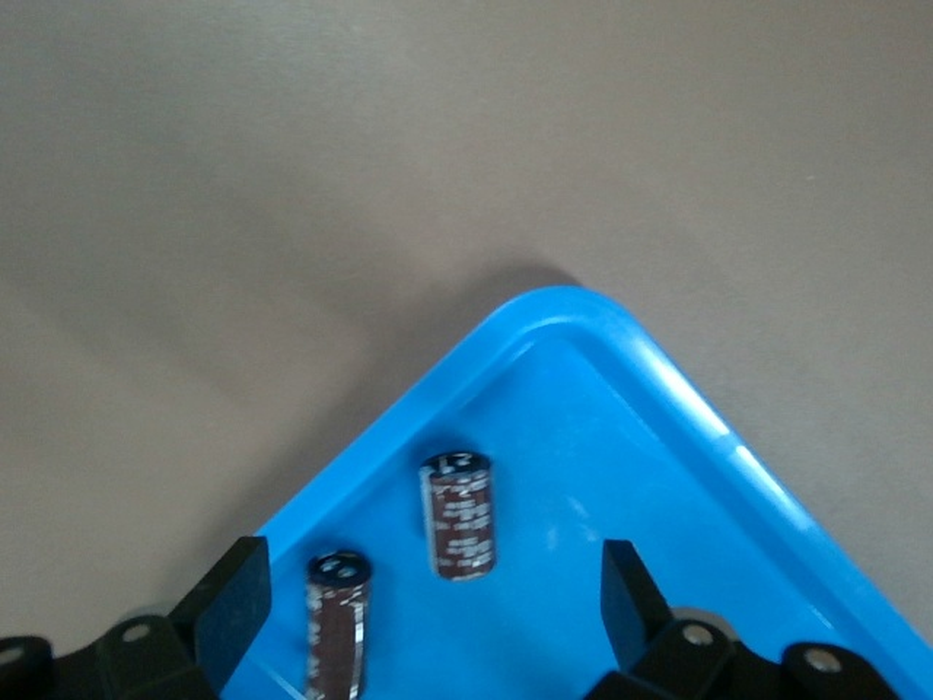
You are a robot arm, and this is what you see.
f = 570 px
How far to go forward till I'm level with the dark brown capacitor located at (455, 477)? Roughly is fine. roughly 6 centimeters
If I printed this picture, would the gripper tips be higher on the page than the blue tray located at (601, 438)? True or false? false
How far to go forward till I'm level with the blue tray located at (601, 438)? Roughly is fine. roughly 8 centimeters
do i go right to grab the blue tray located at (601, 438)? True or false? true
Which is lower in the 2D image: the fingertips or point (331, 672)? point (331, 672)
